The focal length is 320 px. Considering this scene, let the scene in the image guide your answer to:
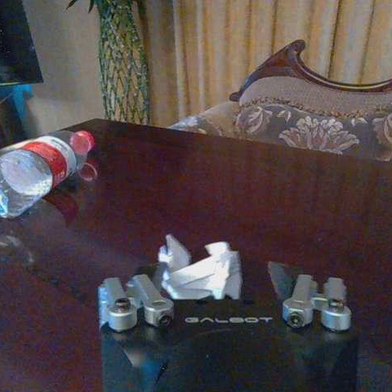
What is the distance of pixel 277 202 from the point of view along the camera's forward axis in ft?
1.19

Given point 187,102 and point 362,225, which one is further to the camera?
point 187,102

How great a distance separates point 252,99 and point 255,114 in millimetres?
202

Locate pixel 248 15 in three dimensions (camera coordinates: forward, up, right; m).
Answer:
(2.048, 1.164, 0.340)

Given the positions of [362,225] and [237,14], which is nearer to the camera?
[362,225]

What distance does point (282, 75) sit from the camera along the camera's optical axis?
1564 millimetres

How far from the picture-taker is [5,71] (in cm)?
200.1

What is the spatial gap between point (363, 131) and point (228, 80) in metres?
1.30

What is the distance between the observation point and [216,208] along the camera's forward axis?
1.176ft

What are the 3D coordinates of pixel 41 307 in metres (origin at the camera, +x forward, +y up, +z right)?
(0.244, -0.085, -0.118)

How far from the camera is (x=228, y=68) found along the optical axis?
7.521 ft

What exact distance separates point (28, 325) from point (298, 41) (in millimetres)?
1638

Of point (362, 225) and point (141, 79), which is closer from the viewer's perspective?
point (362, 225)

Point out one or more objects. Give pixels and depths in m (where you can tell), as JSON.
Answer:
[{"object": "white paper ball", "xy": [199, 270]}, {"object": "plastic bottle", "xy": [27, 171], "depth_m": 0.344}]

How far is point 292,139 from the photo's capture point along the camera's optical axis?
1.37m

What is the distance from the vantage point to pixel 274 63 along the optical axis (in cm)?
157.8

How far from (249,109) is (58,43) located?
1.75m

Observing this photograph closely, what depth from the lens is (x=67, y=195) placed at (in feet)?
1.32
